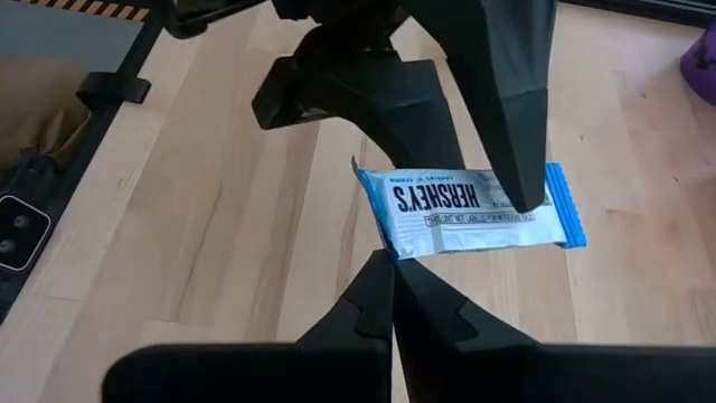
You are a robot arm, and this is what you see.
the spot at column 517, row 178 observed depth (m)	0.103
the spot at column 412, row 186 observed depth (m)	0.106
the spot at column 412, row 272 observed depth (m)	0.089
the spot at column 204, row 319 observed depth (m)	0.259
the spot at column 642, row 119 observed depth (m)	0.400
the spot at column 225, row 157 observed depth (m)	0.319
